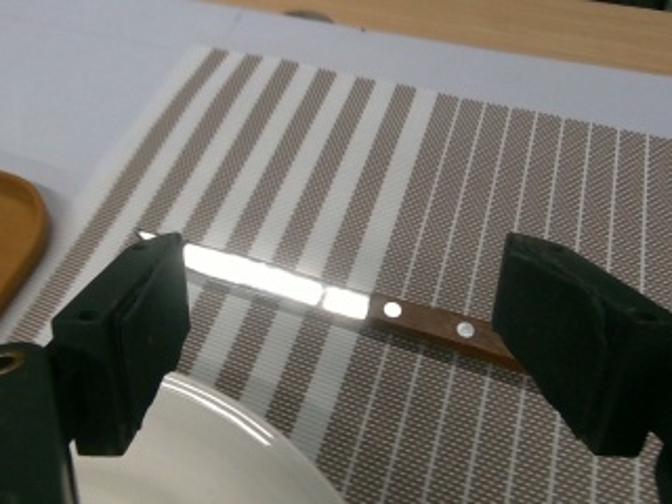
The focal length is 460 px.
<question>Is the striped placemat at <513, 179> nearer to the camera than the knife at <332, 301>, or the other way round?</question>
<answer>knife</answer>
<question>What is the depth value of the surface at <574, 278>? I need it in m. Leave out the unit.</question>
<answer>0.081</answer>
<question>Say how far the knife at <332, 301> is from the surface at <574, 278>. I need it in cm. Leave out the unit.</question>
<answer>11.4</answer>
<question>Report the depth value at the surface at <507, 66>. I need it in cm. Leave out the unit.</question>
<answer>25.6</answer>
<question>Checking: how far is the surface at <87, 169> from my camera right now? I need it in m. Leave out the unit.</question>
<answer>0.222</answer>
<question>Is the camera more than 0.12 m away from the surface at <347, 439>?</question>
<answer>yes</answer>
